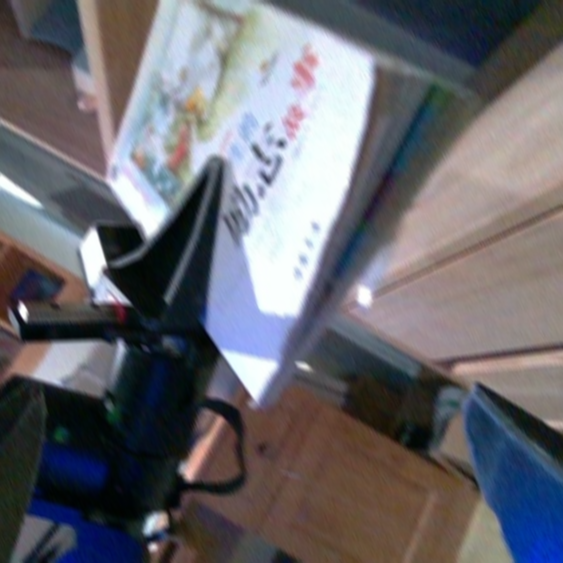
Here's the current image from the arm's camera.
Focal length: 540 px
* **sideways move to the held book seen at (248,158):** right 0.5 inches
